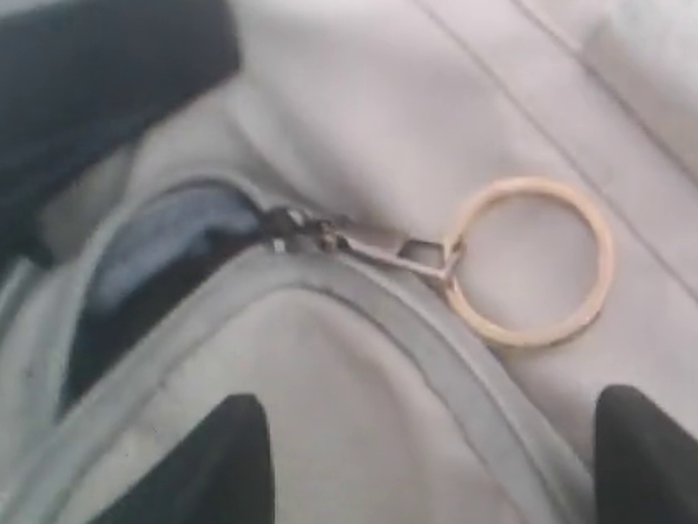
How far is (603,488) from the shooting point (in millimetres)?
103

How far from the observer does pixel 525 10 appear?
0.161 metres

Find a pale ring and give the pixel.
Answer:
[530, 262]

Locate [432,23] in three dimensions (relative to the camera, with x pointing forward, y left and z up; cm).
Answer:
(16.0, -1.7, 4.8)

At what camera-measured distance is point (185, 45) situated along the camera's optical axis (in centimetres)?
16.5

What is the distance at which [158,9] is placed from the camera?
159mm

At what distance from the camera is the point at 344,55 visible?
0.163 metres

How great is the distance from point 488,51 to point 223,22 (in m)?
0.055

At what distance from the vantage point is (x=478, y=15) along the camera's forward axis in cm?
16.1

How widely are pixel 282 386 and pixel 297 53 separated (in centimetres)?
7.0

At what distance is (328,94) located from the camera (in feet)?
0.534

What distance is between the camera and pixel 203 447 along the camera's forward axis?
102mm

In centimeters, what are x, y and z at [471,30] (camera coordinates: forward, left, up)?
(16.0, -2.4, 4.6)
